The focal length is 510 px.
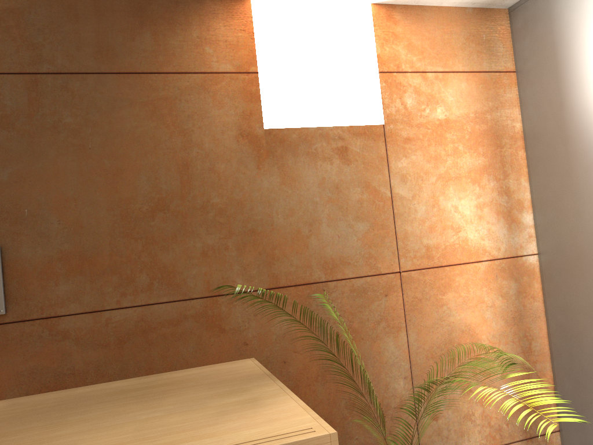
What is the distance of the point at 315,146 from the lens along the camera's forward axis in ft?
7.79

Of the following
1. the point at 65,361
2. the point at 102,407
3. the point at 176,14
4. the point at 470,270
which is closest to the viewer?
the point at 102,407

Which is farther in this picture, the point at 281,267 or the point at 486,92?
the point at 486,92

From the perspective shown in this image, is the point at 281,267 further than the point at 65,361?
Yes

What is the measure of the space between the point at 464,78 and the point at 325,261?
3.95ft

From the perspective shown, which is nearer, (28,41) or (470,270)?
(28,41)

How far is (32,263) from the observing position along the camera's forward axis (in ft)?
6.58

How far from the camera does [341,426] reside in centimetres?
232

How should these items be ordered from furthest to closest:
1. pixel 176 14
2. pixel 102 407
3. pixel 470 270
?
pixel 470 270 → pixel 176 14 → pixel 102 407

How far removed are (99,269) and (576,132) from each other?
86.8 inches

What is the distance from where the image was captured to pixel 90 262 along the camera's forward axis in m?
2.06

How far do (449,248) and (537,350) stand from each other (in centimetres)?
73

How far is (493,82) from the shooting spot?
2.68m

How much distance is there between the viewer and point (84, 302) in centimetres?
205

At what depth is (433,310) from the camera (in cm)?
249

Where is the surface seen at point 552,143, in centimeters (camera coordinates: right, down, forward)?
(126, -39, 253)

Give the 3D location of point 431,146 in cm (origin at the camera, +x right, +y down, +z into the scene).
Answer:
(67, -38, 255)

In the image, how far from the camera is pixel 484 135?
2.65 meters

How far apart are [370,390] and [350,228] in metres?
0.72

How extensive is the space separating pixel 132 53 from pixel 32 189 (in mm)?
694

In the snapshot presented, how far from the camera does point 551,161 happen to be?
254cm

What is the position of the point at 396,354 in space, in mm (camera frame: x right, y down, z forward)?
(471, 624, 2420)

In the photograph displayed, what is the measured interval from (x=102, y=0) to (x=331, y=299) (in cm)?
162
